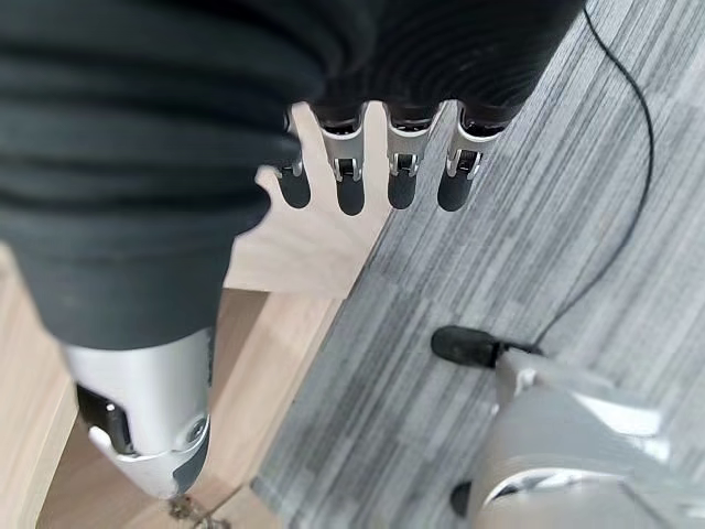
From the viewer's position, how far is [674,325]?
53.3cm

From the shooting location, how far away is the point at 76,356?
0.204 ft

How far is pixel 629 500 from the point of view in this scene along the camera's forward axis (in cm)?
20.5

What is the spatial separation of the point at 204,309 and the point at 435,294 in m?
0.594

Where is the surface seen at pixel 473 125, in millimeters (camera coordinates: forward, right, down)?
(115, 45, -52)

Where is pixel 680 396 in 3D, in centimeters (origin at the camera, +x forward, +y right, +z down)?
(53.0, 53.4, 17.8)

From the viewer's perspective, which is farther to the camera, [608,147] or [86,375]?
[608,147]

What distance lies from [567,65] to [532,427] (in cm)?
60.0

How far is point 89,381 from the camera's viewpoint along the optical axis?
0.215ft

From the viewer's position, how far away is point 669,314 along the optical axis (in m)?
0.535

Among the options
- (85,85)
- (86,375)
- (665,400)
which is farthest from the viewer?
(665,400)

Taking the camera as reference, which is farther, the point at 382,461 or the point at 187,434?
the point at 382,461

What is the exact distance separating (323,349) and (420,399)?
0.661 feet

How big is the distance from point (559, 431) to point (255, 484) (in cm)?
59.4

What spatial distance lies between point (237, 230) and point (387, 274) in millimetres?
597

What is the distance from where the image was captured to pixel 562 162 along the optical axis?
1.892ft

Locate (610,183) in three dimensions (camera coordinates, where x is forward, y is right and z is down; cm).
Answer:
(55.8, 44.3, -15.8)

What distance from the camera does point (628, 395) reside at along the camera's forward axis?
548 mm

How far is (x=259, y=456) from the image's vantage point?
671mm

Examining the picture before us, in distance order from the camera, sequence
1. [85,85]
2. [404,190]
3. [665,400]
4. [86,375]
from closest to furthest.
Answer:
[85,85]
[86,375]
[404,190]
[665,400]

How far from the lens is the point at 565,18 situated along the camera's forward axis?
62 millimetres

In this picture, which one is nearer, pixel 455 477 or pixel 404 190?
pixel 404 190

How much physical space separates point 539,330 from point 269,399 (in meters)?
0.487
